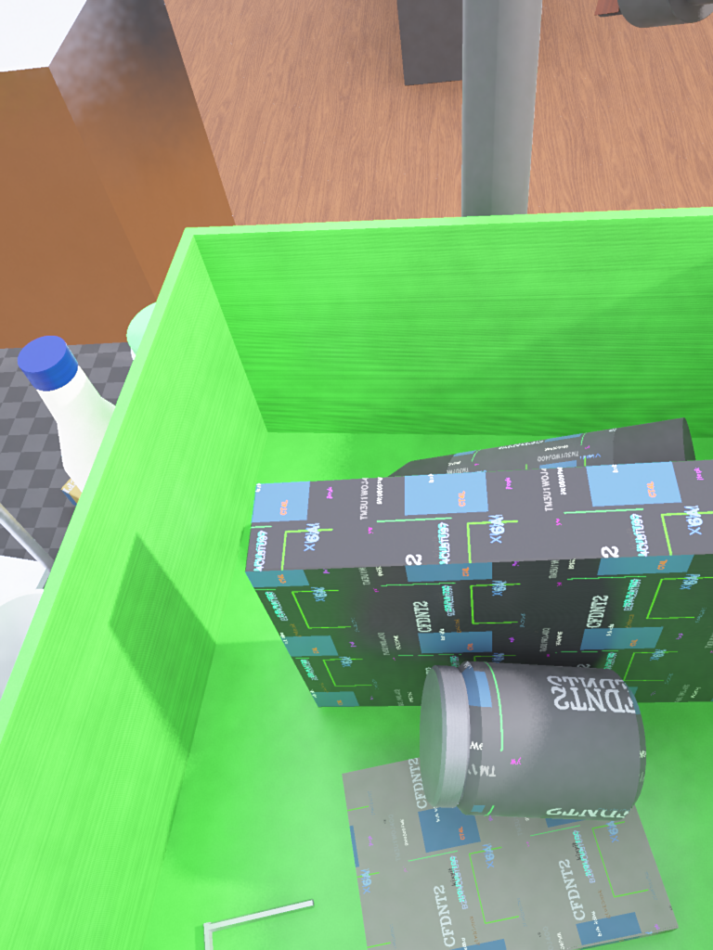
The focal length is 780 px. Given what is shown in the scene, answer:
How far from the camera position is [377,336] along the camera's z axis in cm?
58.6

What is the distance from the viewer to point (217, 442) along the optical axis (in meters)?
0.582

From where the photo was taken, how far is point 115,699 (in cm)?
43.6

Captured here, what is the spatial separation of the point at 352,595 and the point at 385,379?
0.263m

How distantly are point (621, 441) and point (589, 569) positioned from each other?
0.134 m

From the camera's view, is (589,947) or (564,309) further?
(564,309)

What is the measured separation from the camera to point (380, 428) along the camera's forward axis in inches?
26.67

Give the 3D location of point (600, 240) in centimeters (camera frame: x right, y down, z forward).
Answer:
(15.4, -14.8, 49.1)

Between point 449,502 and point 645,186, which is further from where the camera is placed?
point 645,186

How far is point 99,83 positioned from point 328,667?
1198 millimetres

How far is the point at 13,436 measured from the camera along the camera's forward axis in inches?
29.53

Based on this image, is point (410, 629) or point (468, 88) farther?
point (468, 88)

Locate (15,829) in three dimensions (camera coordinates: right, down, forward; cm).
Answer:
(-15.3, 15.9, 34.8)

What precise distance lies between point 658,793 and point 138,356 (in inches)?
16.50

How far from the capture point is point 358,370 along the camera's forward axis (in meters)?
0.620

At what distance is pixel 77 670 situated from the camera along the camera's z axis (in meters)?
0.397

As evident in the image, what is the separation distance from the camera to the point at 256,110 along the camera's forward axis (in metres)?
2.738
